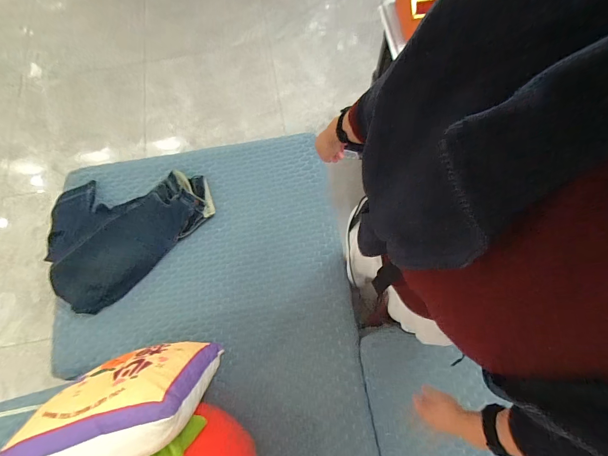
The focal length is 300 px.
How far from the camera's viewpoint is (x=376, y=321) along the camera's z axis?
108.0cm

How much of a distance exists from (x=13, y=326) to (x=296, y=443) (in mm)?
1470

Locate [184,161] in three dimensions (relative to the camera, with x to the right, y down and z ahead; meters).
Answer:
(-0.438, -0.245, 1.108)

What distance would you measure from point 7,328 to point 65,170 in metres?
0.819

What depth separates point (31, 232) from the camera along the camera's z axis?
161.3 centimetres

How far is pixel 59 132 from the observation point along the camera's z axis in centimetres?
170.0

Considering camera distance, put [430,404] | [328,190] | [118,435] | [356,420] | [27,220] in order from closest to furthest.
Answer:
1. [430,404]
2. [118,435]
3. [356,420]
4. [328,190]
5. [27,220]

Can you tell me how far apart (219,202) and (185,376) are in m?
0.576

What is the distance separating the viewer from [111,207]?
42.98 inches

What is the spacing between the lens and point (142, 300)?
997mm

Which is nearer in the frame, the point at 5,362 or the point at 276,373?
the point at 276,373

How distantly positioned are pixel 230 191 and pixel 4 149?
1.605 meters

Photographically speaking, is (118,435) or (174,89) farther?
(174,89)

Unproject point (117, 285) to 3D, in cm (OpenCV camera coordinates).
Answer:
(-61.5, 18.9, 99.8)

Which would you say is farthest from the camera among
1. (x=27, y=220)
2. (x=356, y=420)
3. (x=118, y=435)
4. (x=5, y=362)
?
(x=27, y=220)

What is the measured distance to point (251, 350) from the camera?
92.1cm

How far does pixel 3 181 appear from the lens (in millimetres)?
1604

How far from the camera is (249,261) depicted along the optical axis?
1.016m

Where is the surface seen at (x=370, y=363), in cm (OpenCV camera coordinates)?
(20.1, 40.8, 90.7)

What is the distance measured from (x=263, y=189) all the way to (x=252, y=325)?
18.47 inches

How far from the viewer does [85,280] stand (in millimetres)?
975

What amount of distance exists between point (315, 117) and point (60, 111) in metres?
1.431

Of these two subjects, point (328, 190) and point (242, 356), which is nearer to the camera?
point (242, 356)
